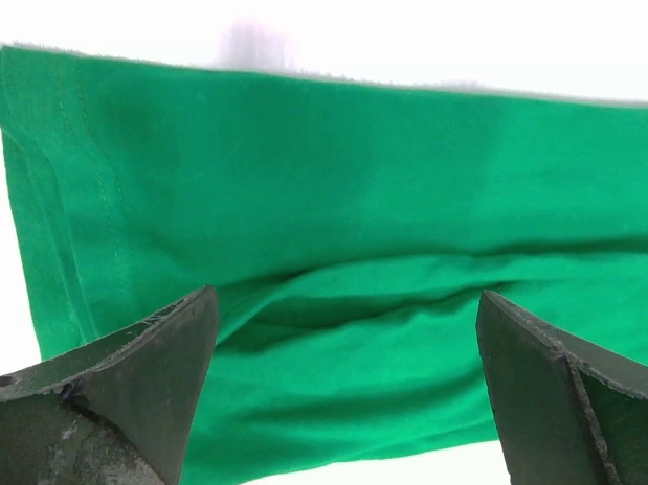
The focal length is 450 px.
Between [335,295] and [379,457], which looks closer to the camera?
[335,295]

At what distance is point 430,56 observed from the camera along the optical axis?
0.183 m

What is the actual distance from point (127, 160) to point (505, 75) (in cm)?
15.9

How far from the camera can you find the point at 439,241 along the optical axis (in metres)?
0.215

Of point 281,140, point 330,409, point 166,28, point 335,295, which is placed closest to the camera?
point 166,28

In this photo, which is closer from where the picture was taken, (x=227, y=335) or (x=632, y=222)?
(x=227, y=335)

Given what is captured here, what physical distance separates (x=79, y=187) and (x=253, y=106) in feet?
0.238

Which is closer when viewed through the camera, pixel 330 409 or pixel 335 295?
pixel 335 295

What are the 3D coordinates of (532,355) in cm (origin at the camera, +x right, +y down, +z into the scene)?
(4.8, 2.6, 10.1)

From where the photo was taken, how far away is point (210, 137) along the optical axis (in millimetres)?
175

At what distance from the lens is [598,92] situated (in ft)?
0.673

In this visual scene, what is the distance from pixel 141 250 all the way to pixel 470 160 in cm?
14.7

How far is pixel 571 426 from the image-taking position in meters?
0.083

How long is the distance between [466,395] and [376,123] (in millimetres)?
162

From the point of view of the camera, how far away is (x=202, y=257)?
194mm

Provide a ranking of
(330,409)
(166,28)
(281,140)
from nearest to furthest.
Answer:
(166,28) → (281,140) → (330,409)

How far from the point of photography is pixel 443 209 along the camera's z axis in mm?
209

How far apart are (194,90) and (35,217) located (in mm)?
78

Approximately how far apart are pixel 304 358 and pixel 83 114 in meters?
0.141

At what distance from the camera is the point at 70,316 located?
0.196 m

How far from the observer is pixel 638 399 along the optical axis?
0.065 meters

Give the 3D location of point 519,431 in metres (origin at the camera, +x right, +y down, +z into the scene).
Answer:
(0.048, 0.047, 0.108)

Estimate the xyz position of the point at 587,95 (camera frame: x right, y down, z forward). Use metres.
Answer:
(0.124, -0.069, 0.205)
